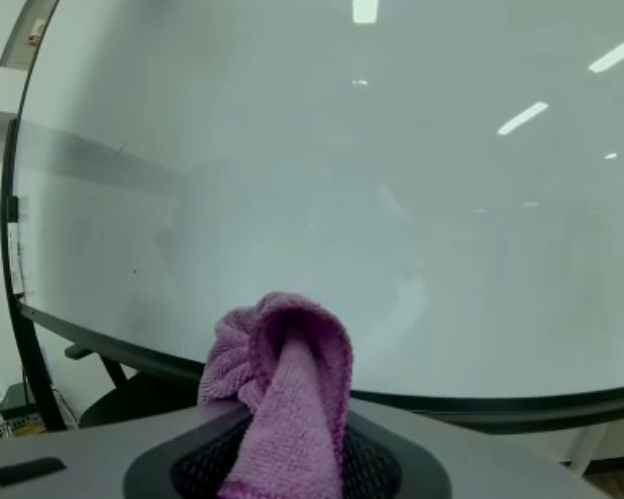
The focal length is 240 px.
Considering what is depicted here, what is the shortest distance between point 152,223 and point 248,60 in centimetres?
35.3

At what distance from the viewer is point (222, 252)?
0.390m

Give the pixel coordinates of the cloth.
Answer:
(286, 404)

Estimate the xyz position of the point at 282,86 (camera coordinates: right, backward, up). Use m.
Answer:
(-0.045, -0.368, 0.272)

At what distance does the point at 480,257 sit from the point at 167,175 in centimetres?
53.9

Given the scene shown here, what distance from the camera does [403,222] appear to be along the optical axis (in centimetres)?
33.5

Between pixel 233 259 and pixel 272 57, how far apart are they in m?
0.364

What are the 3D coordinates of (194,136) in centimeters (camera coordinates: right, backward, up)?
(-20.8, -39.8, 21.0)

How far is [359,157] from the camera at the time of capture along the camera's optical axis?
34.8 cm

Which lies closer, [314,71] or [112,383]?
[314,71]

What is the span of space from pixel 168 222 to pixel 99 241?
0.749 ft

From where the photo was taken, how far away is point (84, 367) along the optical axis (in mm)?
671

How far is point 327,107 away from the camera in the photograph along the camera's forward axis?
0.355 metres

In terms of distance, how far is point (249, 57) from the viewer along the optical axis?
0.380 m

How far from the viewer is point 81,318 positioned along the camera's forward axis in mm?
469

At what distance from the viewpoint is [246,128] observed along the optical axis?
0.379m

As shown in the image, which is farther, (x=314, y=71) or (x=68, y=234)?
(x=68, y=234)

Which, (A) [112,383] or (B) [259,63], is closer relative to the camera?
(B) [259,63]
